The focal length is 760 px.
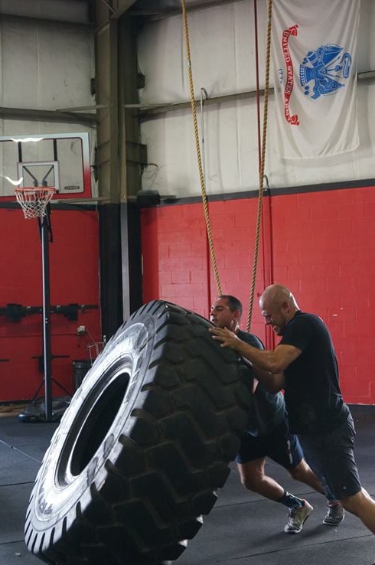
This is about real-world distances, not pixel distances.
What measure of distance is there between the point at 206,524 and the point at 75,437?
105 centimetres

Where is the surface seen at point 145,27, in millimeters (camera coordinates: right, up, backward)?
(-575, 3516, -10579)

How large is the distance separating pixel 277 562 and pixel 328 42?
6561 mm

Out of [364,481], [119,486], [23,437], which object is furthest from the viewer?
[23,437]

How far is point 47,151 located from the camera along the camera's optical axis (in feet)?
33.4

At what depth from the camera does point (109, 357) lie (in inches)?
159

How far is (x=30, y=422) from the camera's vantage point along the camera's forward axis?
28.3 ft

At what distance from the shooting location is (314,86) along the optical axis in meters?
8.81

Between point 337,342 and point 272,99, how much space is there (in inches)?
121

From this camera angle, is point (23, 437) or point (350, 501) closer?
point (350, 501)

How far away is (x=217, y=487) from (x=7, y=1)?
8.75 meters

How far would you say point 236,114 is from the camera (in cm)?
974

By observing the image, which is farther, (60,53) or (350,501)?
(60,53)

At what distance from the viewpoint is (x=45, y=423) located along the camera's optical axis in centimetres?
855

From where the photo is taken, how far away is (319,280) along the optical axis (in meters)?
9.05

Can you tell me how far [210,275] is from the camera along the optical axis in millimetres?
9771

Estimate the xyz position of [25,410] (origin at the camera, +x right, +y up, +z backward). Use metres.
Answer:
(-1.90, -1.51, -8.98)

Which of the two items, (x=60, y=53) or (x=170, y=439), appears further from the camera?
(x=60, y=53)

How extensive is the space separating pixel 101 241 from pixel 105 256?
22 cm

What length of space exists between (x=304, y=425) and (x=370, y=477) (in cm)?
221

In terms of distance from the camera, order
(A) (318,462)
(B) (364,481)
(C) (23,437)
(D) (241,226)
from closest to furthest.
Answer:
(A) (318,462), (B) (364,481), (C) (23,437), (D) (241,226)

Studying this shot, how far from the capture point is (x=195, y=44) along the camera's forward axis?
399 inches

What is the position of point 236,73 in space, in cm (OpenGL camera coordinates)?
(62, 265, -972)
